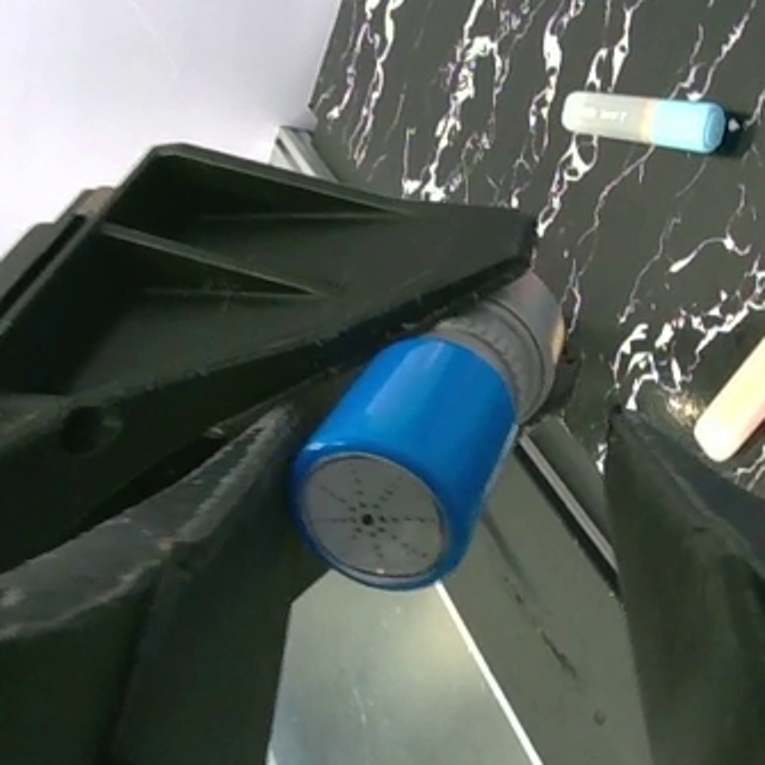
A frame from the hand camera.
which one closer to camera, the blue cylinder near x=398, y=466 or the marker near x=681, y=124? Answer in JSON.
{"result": "blue cylinder"}
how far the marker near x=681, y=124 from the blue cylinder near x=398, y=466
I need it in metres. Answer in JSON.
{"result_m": 0.360}
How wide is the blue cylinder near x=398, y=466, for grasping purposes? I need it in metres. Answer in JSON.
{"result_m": 0.025}
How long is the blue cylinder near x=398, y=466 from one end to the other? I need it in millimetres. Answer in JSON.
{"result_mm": 39}
